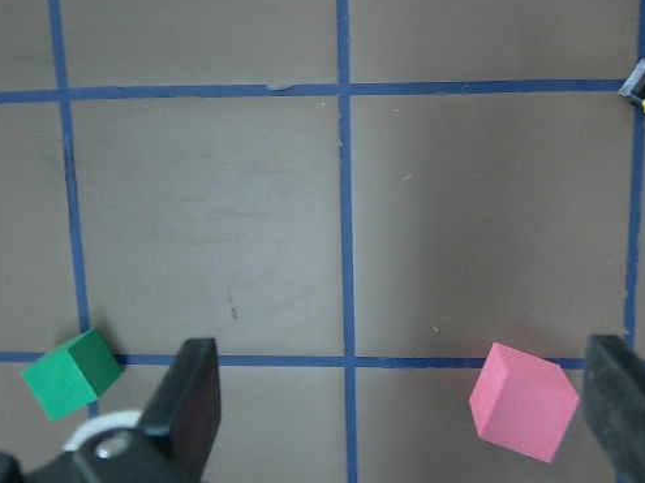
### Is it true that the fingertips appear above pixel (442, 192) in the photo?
no

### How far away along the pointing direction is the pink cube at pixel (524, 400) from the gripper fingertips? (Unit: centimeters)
28.4

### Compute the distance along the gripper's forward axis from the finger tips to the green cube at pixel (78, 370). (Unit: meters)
0.314

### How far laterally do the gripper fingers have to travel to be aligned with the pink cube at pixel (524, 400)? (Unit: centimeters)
11.1 to the right

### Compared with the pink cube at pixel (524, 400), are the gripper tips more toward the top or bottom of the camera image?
top

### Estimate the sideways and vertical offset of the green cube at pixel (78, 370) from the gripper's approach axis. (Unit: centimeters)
25.1 to the left, 17.3 down

